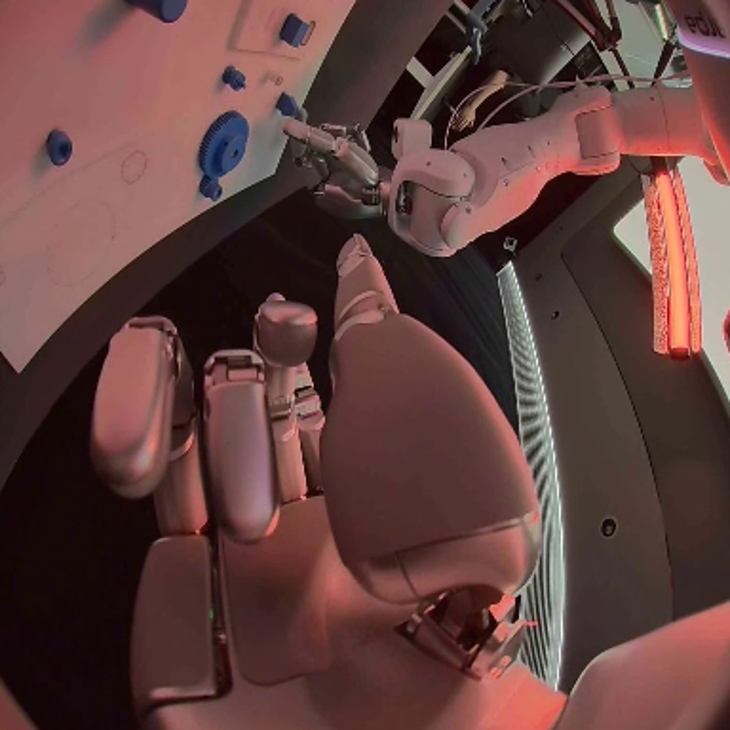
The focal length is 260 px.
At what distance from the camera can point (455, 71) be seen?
1.042 metres

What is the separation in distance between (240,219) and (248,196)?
0.141ft

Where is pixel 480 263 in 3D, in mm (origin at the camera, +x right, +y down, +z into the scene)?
(1170, -805, 2360)

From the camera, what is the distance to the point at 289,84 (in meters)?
0.217

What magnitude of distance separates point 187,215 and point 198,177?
0.041 m

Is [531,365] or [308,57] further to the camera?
[531,365]

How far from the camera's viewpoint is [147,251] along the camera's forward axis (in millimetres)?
198

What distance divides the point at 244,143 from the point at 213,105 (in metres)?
0.052

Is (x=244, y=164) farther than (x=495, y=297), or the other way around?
(x=495, y=297)

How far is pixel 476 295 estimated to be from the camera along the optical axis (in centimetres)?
185.7

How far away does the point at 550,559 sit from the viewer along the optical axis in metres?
0.873

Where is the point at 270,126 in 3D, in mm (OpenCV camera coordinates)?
(-115, -239, 250)

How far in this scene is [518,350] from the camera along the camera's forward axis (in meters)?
1.852

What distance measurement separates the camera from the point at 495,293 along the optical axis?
7.577ft

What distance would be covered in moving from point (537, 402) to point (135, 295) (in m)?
1.891

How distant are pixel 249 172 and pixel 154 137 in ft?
0.592

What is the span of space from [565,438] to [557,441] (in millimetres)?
48

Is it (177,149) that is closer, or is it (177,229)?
(177,149)

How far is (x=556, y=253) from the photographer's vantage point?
2.034 m

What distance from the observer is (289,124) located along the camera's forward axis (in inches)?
9.72

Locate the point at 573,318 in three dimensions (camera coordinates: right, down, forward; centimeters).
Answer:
(155.5, -24.9, 154.0)

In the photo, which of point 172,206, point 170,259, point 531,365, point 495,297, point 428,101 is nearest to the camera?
point 172,206

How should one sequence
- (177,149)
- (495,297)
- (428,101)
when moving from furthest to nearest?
(495,297)
(428,101)
(177,149)
